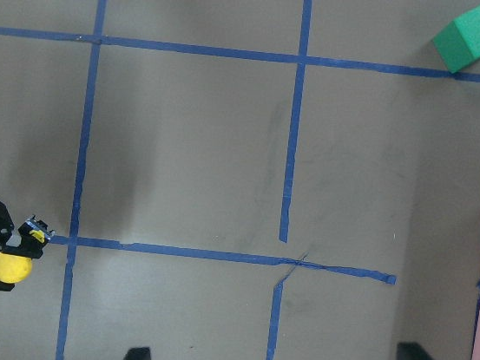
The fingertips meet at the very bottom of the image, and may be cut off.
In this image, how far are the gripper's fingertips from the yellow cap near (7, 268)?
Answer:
It measures 29.6cm.
